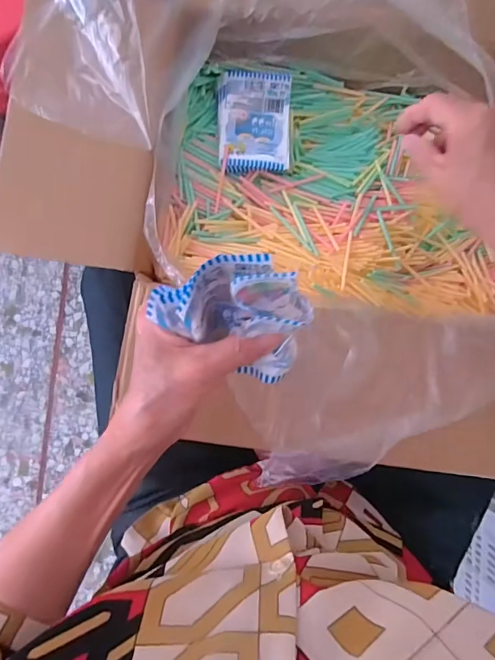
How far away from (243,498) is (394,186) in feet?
1.182

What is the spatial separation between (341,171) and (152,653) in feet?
1.462

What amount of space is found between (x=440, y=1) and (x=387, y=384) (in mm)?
302

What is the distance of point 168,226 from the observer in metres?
0.425

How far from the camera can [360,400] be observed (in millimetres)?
363

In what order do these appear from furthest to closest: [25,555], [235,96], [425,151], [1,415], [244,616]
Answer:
[1,415] → [235,96] → [425,151] → [25,555] → [244,616]

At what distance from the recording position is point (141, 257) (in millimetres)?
382

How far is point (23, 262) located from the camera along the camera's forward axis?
1050mm

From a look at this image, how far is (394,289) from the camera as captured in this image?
1.503ft

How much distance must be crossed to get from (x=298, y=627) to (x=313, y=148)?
1.442 feet

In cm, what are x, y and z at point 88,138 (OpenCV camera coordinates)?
(-13.2, -15.9, 36.3)

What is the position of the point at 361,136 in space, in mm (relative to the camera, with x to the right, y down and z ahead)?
(125, -213, 482)

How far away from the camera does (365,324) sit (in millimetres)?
373

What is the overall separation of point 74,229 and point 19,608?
280mm

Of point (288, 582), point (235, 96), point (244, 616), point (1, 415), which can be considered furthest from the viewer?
point (1, 415)

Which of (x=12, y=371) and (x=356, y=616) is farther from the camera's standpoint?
(x=12, y=371)

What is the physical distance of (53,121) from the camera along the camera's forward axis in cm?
36.4

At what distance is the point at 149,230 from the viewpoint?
1.209ft

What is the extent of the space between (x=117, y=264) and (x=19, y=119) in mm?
141

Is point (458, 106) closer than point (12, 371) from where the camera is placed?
Yes

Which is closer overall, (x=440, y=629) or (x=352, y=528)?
(x=440, y=629)

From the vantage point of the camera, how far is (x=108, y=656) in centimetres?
20.8

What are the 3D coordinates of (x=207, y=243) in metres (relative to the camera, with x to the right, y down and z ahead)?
(-0.040, -0.085, 0.432)
